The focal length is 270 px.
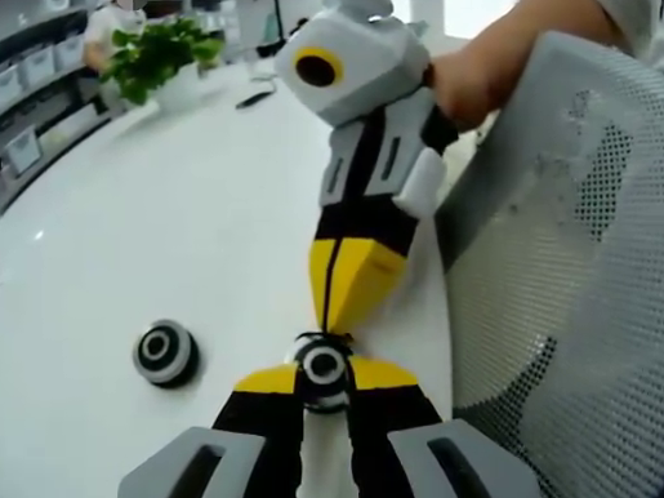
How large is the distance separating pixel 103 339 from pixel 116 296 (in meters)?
0.045

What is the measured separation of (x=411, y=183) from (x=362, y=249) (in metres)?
0.037

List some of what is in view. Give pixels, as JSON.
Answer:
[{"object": "black rubber ring", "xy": [310, 347]}]

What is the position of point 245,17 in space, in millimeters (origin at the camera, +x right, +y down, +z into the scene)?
(-1316, -3632, 2992)

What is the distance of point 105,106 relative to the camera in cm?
147.4

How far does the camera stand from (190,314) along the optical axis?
0.557 feet

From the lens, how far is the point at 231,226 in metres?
0.234

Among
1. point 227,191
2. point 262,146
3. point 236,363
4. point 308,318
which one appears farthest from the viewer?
point 262,146

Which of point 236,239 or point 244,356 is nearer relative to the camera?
point 244,356

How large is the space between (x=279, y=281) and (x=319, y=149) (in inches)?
8.21

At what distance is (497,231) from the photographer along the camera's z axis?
0.178 metres

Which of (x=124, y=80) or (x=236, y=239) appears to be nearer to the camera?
(x=236, y=239)

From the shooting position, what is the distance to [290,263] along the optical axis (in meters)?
0.199

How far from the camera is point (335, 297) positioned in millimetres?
129

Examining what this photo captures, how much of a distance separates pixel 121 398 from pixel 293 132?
1.265ft

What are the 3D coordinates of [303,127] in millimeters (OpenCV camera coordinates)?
(-43, -188, 391)

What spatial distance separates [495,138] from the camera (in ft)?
0.575

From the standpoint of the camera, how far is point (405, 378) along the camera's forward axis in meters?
0.087
